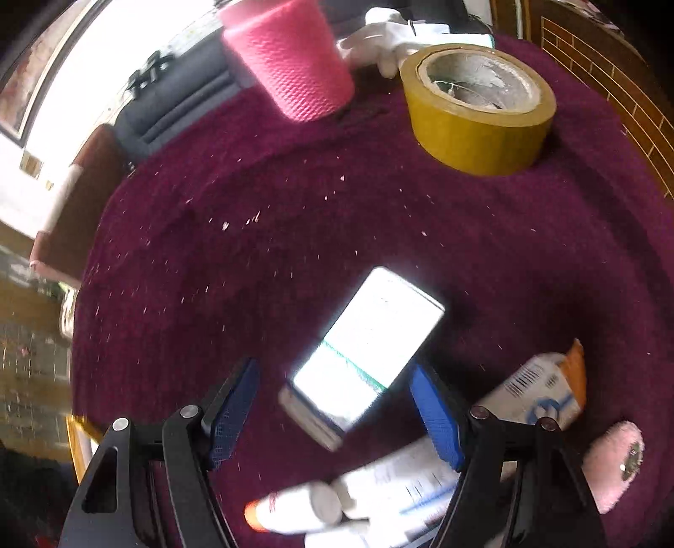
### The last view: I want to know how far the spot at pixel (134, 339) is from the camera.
About 21.8 cm

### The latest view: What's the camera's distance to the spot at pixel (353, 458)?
About 12.0 cm

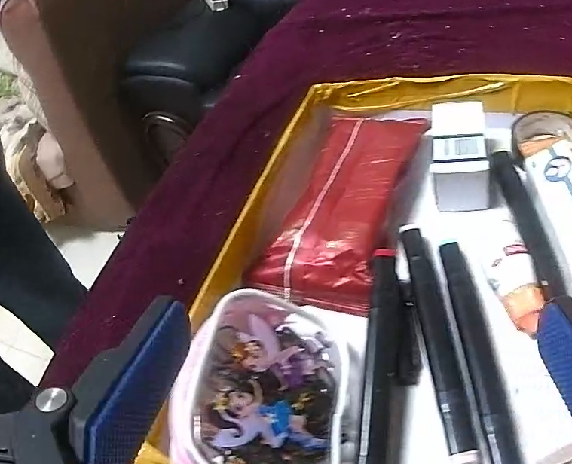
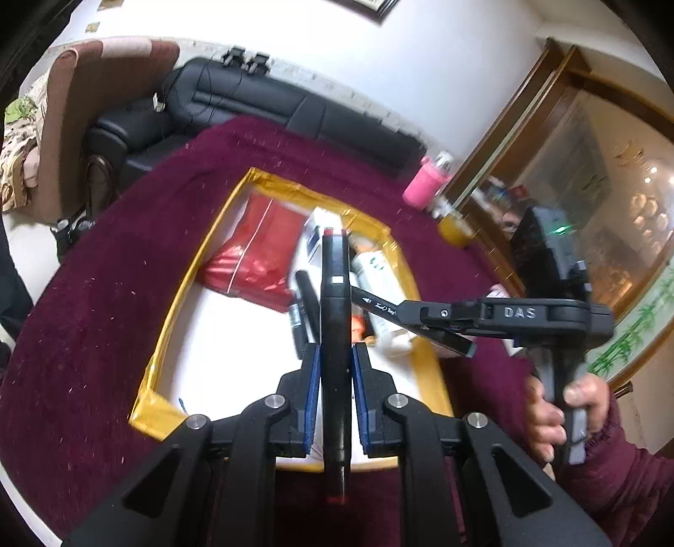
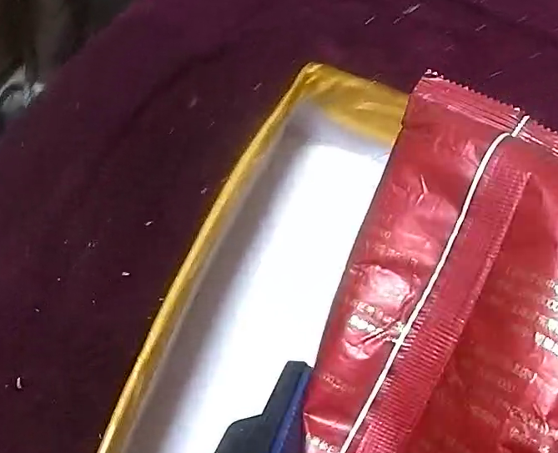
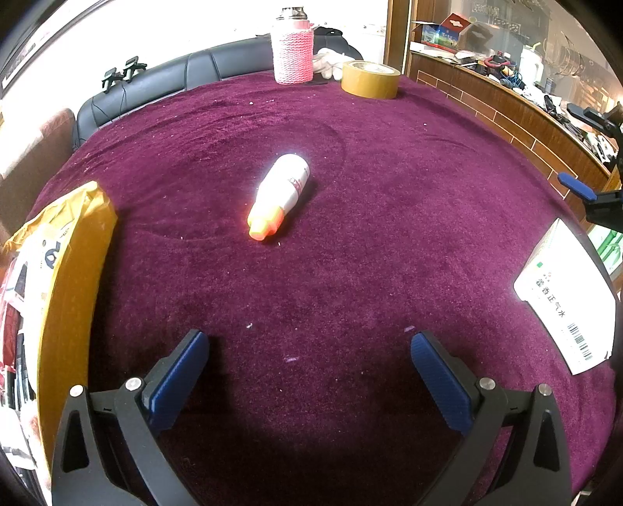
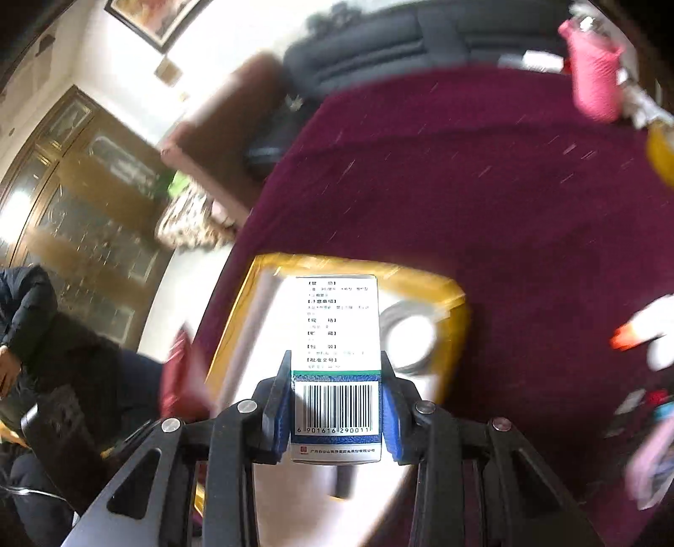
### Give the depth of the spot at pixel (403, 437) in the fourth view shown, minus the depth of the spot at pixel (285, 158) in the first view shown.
-11.6 cm

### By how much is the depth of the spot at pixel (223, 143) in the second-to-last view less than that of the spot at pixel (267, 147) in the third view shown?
26.5 cm

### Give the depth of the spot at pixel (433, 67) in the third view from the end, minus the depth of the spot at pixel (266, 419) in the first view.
18.6 cm

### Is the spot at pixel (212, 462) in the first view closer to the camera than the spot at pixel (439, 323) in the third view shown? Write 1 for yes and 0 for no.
1

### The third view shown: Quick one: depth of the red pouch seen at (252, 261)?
About 21.8 cm

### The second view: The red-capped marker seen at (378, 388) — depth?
About 20.1 cm

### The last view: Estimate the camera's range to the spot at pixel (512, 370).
About 15.6 cm

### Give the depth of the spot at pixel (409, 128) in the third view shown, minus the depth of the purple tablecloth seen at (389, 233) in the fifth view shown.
146.5 cm

